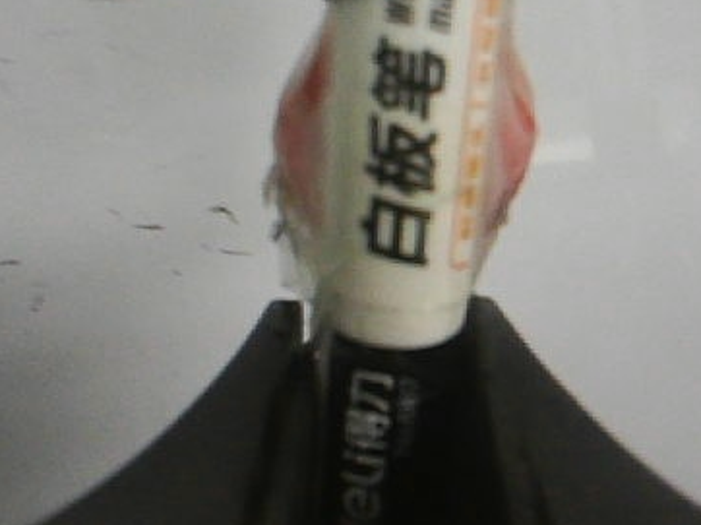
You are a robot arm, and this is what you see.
[INFO] the spot at (103, 214) camera depth (centimeters): 23
[INFO] the spot at (215, 345) depth from viewpoint (centimeters): 27
[INFO] distance to the spot at (657, 175) minus distance to the spot at (397, 142) (centimeters): 17
[INFO] the spot at (376, 198) depth from viewpoint (centimeters): 9
[INFO] the spot at (457, 126) distance from viewpoint (centimeters): 9
[INFO] est. distance the spot at (376, 198) to the spot at (215, 345) (centimeters): 18
[INFO] camera range to the spot at (388, 84) (centimeters): 9
